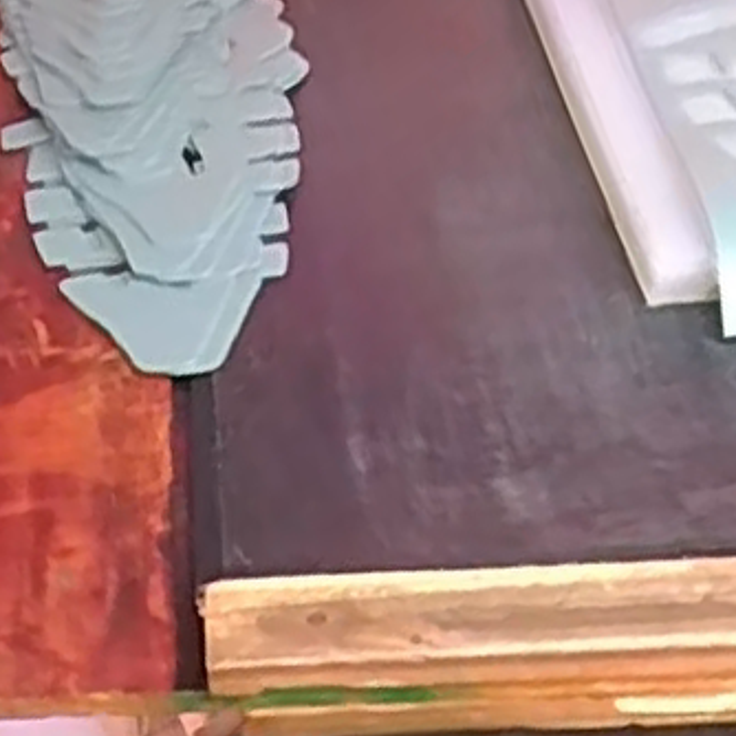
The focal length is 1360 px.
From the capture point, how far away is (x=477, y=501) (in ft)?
1.655

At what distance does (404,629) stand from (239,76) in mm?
317

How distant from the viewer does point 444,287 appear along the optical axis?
0.578 m

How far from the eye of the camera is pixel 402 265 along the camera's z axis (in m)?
0.586

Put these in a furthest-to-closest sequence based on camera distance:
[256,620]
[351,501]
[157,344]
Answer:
[157,344] > [351,501] > [256,620]

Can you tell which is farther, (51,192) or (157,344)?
(51,192)

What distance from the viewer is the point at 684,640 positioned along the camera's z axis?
448mm

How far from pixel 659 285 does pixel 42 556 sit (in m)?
0.268

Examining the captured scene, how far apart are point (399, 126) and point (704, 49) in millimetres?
137

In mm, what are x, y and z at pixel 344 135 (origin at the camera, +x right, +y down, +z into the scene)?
(-12, -107, 643)

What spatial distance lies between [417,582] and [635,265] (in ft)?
0.629

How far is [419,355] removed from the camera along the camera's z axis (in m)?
0.549

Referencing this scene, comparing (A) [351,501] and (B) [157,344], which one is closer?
(A) [351,501]

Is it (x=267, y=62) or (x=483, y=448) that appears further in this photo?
(x=267, y=62)

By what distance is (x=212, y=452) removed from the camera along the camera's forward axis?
51.7cm

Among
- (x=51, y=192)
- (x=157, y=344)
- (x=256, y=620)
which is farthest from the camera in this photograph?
(x=51, y=192)

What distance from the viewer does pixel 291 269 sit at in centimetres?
58.4

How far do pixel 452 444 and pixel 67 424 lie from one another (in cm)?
15.0

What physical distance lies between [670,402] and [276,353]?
0.151 meters

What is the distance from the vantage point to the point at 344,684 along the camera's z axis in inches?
17.63

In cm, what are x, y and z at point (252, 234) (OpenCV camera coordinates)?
(-5.0, -5.7, 58.8)

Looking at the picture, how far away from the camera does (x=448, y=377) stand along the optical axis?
21.35 inches

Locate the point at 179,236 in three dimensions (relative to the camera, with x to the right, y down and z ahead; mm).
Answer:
(-81, -56, 586)
